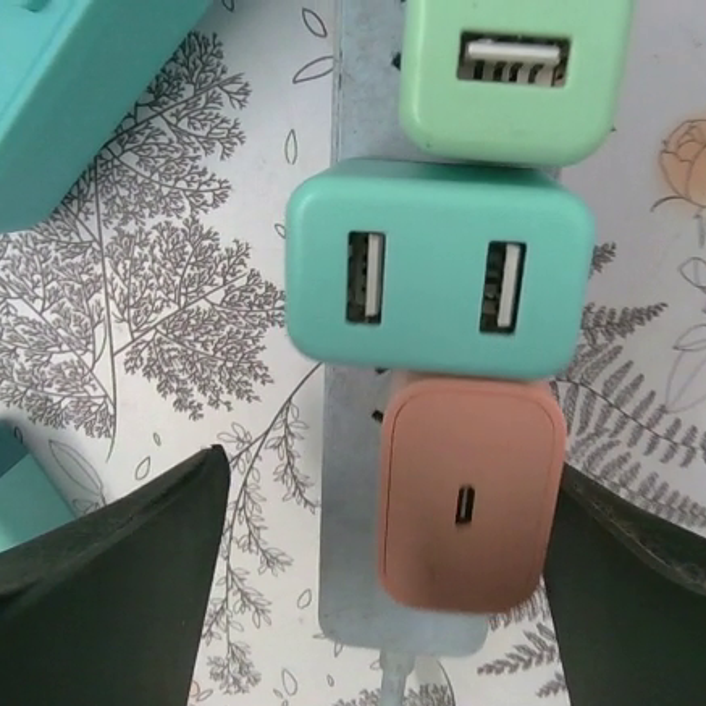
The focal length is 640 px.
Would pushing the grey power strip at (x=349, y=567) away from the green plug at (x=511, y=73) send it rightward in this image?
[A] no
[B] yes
A
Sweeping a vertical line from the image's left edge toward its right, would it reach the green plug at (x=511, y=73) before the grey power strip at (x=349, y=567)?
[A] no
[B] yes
A
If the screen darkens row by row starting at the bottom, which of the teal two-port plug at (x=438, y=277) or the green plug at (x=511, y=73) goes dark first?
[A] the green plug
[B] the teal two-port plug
B
